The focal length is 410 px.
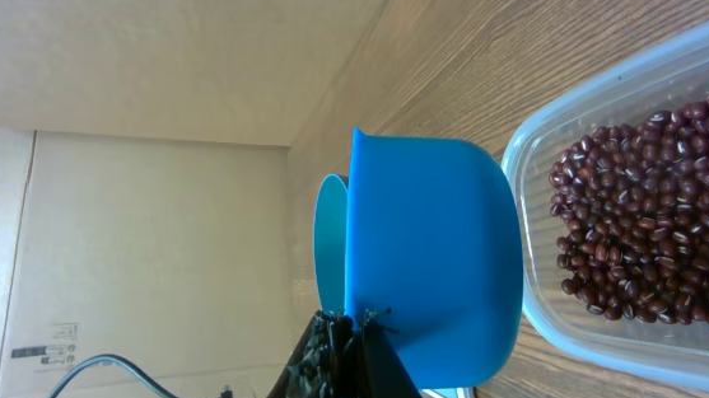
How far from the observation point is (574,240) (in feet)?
0.687

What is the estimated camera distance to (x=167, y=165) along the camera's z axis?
3.482 ft

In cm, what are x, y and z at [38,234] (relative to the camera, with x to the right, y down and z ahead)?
(-73.3, 8.3, 95.5)

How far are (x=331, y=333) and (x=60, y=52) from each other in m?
0.744

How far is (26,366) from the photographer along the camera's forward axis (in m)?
0.926

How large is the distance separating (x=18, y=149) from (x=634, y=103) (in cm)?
119.6

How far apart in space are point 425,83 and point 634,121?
28.3cm

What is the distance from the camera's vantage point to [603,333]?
0.636ft

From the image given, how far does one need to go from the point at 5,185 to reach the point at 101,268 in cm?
28.2

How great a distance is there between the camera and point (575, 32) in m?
0.260

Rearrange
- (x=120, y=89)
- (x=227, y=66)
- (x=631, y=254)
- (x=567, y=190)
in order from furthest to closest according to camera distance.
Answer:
(x=120, y=89) > (x=227, y=66) > (x=567, y=190) > (x=631, y=254)

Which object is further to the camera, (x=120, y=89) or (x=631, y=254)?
(x=120, y=89)

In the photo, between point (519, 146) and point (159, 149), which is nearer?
point (519, 146)

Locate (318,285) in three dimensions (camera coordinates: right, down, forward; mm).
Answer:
(-41, 100, 480)

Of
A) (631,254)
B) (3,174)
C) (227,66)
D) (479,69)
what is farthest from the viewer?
(3,174)

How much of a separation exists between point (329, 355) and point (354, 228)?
3.5 cm

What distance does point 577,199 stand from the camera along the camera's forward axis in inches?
8.15

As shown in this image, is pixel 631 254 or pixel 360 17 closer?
pixel 631 254

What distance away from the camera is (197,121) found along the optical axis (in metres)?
0.914

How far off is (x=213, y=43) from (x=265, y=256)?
2.150ft

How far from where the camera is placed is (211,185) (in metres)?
1.100

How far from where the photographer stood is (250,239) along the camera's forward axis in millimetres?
1136

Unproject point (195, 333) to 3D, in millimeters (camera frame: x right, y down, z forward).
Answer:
(-400, 339, 1045)
